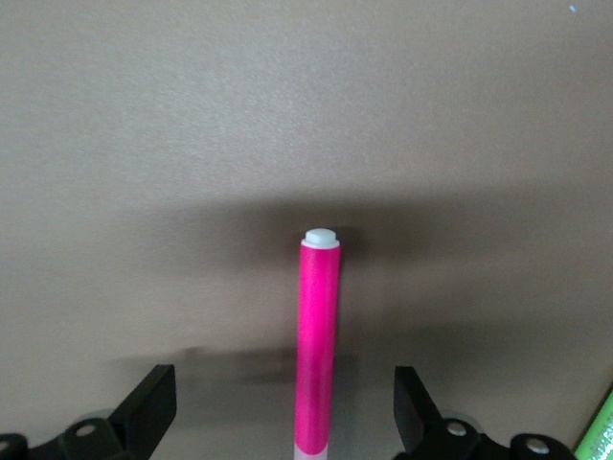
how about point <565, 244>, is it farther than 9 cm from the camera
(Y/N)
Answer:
Y
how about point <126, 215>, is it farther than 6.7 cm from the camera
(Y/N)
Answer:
Y
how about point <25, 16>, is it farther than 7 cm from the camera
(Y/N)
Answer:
Y
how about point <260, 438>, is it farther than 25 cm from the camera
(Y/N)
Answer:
N
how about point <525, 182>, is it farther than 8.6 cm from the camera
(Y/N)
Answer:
Y
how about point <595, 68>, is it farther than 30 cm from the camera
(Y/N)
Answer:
N
